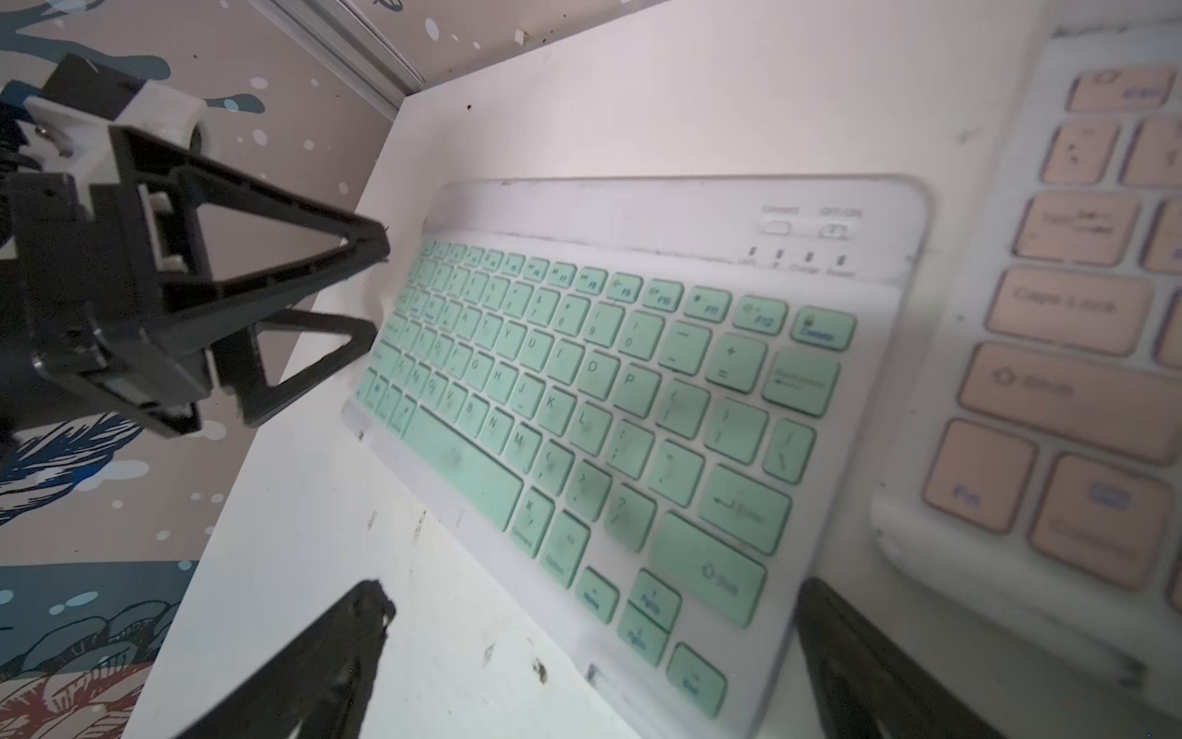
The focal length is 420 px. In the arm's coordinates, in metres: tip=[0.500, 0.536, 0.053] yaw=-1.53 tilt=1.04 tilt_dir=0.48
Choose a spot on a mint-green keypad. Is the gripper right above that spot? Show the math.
Mint-green keypad: pixel (607, 398)
Where the gripper would land: (654, 596)
Offset right in the image: about -0.013 m
Offset up in the image: about 0.058 m
Image right, in the arm's axes = (cos(yaw), sin(yaw)) = (cos(-1.53), sin(-1.53)) = (0.041, -0.999)
Image up, in the arm's axes = (-sin(yaw), cos(yaw)) = (0.999, 0.041)
Move = offset right * image right + offset up * image up = -0.013 * (0.041, -0.999) + 0.058 * (0.999, 0.041) = (0.057, 0.015) m
Target = tip + move = (0.500, 0.536) + (0.057, 0.015) = (0.557, 0.551) m
Distance to move = sqrt(0.057^2 + 0.015^2) = 0.059 m
Lined up (within 0.02 m)? 0.059 >= 0.02, so no
